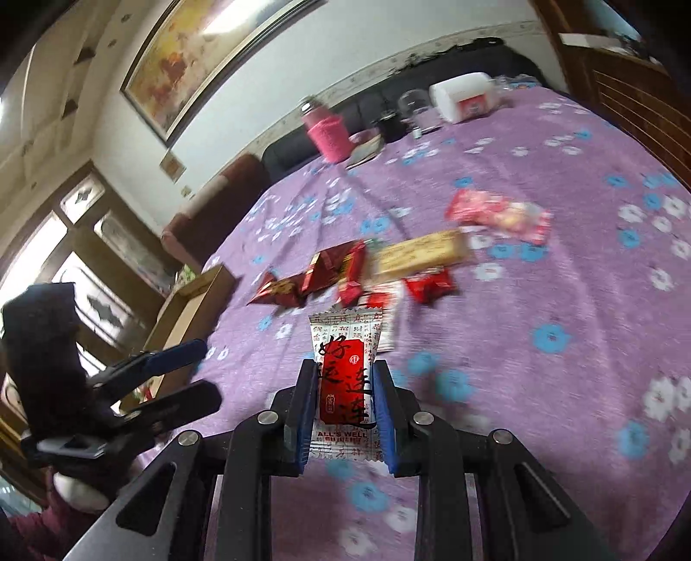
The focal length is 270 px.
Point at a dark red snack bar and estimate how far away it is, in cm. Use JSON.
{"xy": [430, 285], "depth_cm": 17.7}
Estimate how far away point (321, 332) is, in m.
0.130
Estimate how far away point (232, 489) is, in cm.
4.7
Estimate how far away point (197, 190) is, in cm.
223.2
